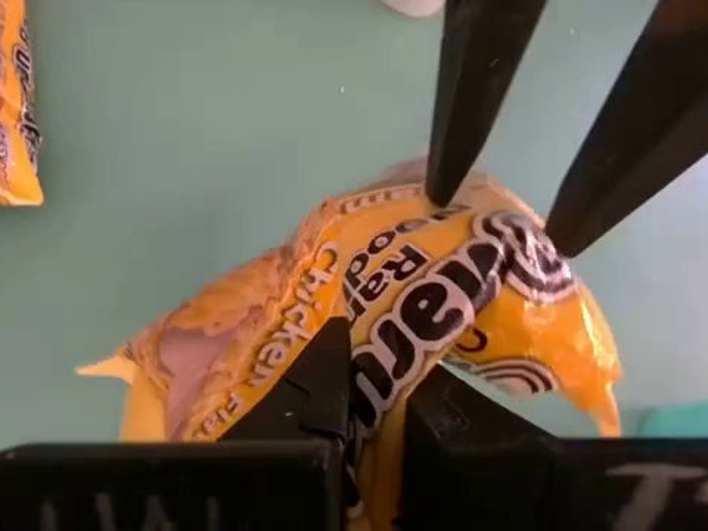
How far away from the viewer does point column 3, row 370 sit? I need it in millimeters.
It's 160 millimeters away.

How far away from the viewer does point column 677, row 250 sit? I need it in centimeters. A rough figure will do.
Somewhere near 27 centimeters.

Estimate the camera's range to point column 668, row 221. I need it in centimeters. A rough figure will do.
28 centimeters.

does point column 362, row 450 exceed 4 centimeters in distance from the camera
yes

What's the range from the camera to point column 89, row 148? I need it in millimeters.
I'd say 193 millimeters.

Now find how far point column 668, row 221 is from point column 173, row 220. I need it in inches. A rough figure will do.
Somewhere around 10 inches.

